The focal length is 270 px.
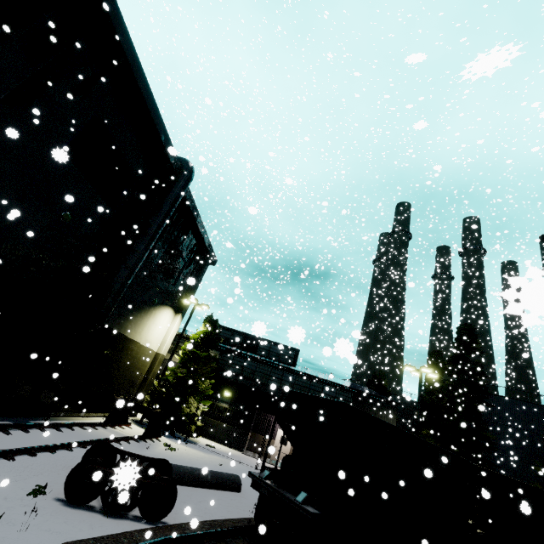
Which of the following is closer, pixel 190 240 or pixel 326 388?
pixel 326 388

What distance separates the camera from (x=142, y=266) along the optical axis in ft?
61.4

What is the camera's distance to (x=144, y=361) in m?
22.1

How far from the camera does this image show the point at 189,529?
7.60m

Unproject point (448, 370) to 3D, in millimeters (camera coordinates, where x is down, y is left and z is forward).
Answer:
(11482, -20628, 31812)

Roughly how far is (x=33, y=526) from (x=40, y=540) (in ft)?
1.69

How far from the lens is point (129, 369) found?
2041cm

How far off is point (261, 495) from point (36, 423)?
9461 mm

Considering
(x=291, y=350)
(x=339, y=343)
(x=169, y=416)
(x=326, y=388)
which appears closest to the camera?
(x=339, y=343)

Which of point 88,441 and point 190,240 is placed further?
point 190,240

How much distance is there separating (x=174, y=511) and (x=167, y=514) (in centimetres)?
114

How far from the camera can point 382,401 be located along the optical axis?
24625mm

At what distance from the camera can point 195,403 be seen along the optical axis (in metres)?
21.2

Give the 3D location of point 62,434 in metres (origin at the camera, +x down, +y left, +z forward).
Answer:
(6.88, 8.86, 11.50)

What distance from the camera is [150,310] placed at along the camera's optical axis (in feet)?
69.4

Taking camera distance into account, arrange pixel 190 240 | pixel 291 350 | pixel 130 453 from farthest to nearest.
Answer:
pixel 291 350 → pixel 190 240 → pixel 130 453

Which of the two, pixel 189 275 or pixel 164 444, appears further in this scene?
pixel 189 275

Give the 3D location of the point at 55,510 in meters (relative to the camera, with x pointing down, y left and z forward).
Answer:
(5.68, 5.16, 6.48)

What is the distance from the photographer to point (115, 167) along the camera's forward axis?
14445 millimetres

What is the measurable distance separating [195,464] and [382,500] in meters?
9.91

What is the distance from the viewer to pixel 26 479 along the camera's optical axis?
7371 mm

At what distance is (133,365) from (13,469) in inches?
542

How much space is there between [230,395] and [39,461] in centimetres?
1794
